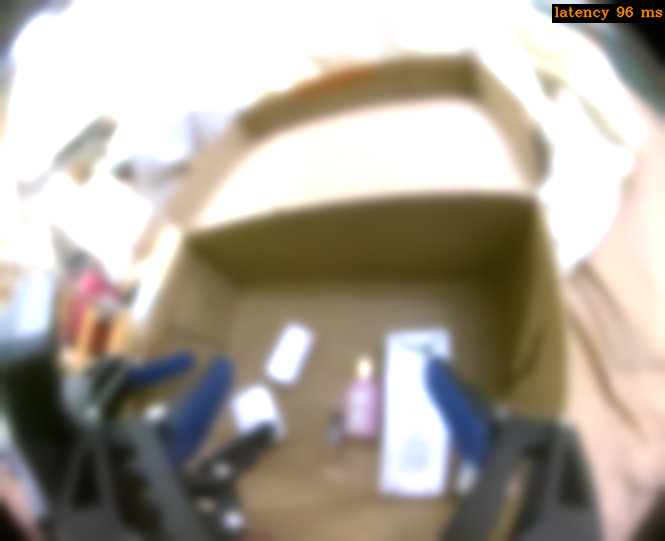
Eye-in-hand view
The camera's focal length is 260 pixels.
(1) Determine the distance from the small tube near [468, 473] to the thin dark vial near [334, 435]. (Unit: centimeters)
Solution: 10.6 cm.
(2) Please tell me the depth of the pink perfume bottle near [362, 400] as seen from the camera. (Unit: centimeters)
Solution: 17.3 cm.
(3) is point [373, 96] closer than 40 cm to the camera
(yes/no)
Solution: Yes.
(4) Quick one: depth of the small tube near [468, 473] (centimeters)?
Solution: 11.7 cm.
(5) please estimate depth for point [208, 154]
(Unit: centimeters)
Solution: 23.3 cm.
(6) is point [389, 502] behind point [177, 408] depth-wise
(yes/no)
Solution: Yes.
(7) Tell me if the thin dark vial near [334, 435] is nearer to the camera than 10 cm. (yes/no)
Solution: No.
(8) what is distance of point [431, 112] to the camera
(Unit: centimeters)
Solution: 16.8 cm.
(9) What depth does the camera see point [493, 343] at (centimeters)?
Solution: 16.2 cm.
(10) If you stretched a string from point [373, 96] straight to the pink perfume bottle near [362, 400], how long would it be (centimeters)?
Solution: 28.4 cm.
